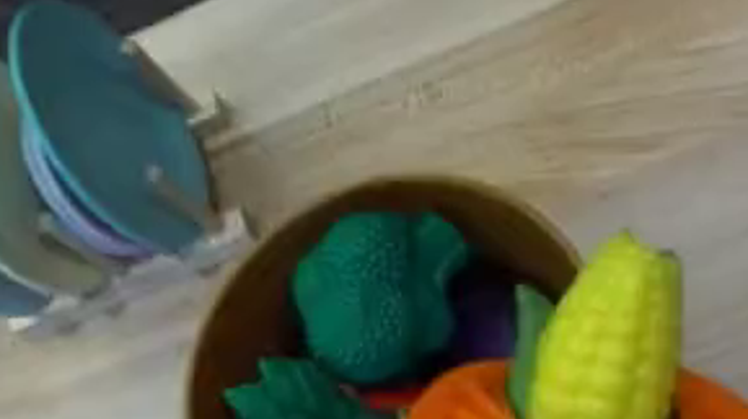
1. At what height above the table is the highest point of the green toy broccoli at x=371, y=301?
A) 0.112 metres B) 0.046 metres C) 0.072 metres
A
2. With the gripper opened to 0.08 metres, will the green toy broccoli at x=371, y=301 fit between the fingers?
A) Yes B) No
A
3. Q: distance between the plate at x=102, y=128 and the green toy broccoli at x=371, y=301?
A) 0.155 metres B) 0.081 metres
A
